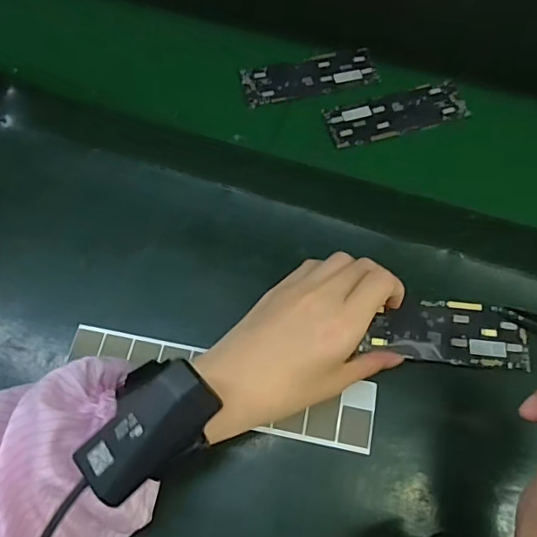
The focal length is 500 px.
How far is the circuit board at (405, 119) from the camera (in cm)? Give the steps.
Opposite edges: (328, 131), (461, 97)
Physical size ~ 12.1 cm
Apparent size = sqrt((461 - 328)**2 + (131 - 97)**2) = 137 px
Depth = focal length * physical size / apparent size = 500 * 12.1 / 137 = 44.2 cm
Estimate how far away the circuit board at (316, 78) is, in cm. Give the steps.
Opposite edges: (243, 90), (374, 62)
Physical size ~ 12.3 cm
Apparent size = sqrt((374 - 243)**2 + (90 - 62)**2) = 134 px
Depth = focal length * physical size / apparent size = 500 * 12.3 / 134 = 45.9 cm
